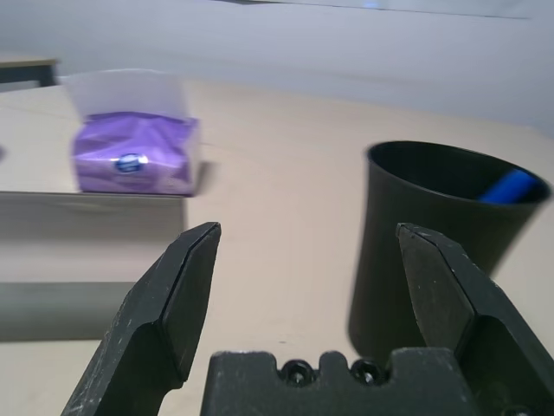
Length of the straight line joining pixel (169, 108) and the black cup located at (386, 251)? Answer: 28 centimeters.
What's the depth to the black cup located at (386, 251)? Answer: 16 centimeters.
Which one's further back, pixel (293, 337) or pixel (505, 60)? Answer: Pixel (505, 60).
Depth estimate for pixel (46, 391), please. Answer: 16 centimeters.
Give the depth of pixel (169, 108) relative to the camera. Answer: 36 centimeters.
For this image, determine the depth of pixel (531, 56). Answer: 120 centimeters.
